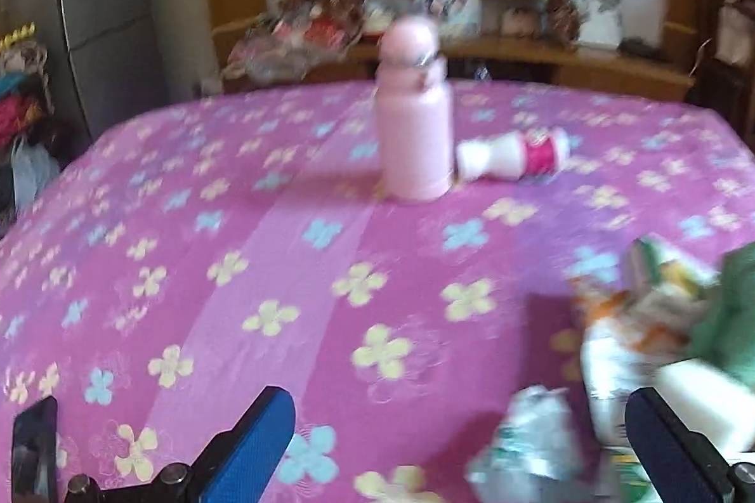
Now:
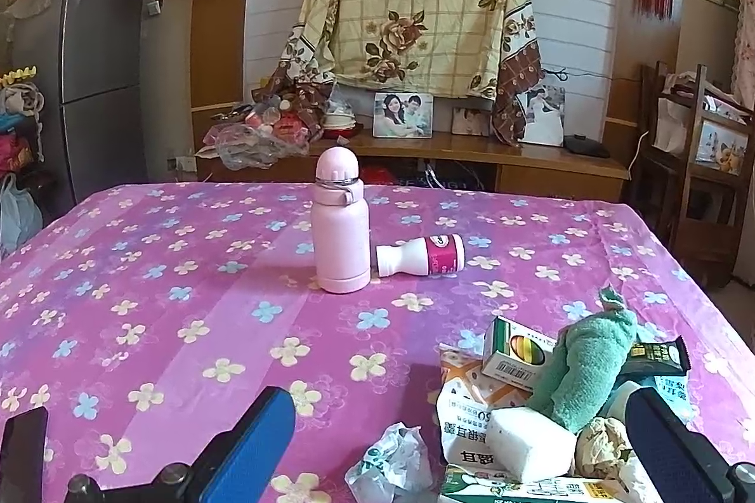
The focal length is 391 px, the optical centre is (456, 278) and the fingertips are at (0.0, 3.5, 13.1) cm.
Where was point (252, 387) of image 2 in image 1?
[313, 341]
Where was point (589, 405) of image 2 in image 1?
out of view
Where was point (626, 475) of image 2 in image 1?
out of view
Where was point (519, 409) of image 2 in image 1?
[695, 365]
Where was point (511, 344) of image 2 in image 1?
[662, 273]
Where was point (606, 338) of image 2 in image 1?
out of view
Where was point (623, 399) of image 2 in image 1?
out of view
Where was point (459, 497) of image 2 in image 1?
out of view
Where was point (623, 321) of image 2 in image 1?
out of view
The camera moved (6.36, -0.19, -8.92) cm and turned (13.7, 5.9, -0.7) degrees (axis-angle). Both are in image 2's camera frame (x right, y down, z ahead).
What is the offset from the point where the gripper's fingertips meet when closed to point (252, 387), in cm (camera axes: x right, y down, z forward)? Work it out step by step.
Match in image 1: (313, 341)
Lens distortion: too large to triangulate
Estimated depth ≈ 31.2 cm
Right of the camera ≈ -18.7 cm
Down from the camera ≈ 10.0 cm
From the fingertips = (right, down, depth) − fingertips = (-18.7, 10.0, 31.2) − (0.0, 3.5, 13.1) = (-18.7, 6.5, 18.1) cm
Between the fingers? no
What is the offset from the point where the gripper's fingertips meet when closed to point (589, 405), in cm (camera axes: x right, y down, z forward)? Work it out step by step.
Match in image 1: out of view, so can't triangulate
Estimated depth ≈ 25.9 cm
Right of the camera ≈ 9.5 cm
Down from the camera ≈ 9.1 cm
From the fingertips = (right, down, depth) − fingertips = (9.5, 9.1, 25.9) − (0.0, 3.5, 13.1) = (9.5, 5.6, 12.8) cm
Between the fingers? no
